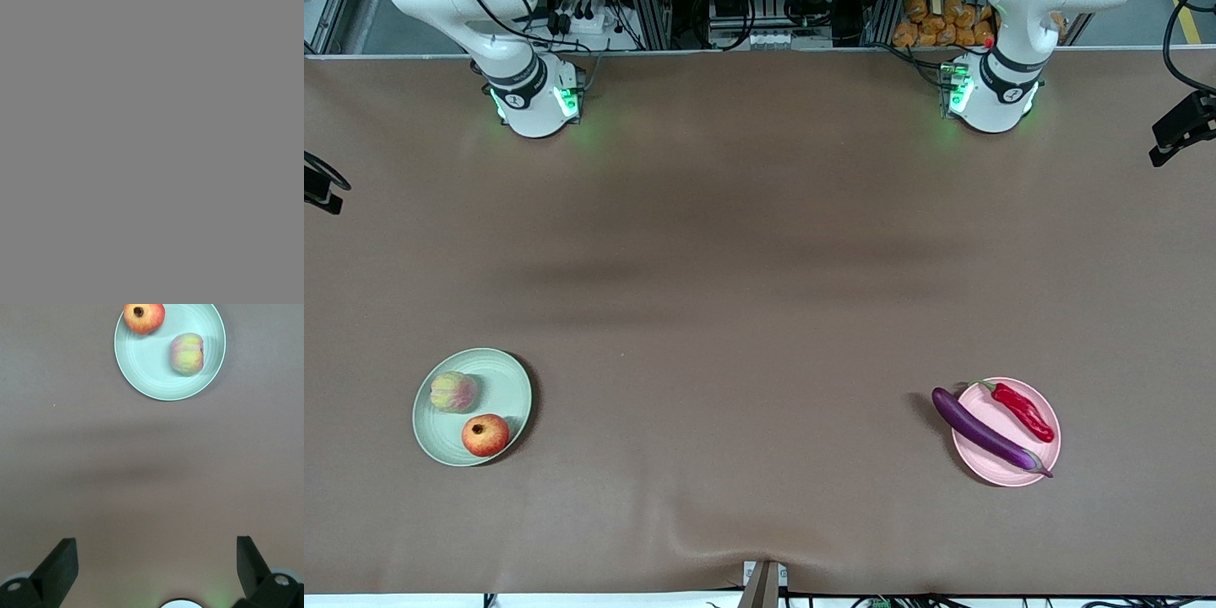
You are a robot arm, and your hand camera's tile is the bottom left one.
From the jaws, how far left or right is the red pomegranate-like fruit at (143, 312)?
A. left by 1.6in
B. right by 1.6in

A

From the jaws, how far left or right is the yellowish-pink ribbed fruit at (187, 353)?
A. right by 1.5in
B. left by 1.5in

A

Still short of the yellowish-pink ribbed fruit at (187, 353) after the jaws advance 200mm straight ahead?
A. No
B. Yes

B

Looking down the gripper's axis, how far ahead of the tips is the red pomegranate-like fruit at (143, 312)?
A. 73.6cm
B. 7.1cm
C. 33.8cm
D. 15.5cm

C

